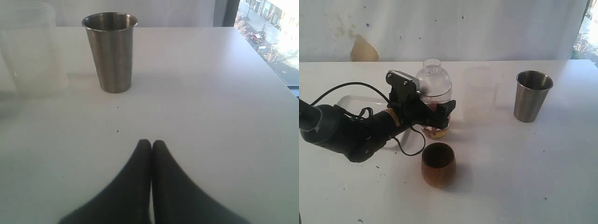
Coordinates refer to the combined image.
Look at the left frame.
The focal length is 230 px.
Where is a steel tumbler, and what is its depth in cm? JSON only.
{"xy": [111, 52], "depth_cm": 36.7}
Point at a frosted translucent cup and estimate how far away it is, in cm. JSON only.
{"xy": [33, 52], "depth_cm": 36.4}
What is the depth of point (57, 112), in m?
0.39
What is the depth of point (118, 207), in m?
0.06
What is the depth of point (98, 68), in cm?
40.4
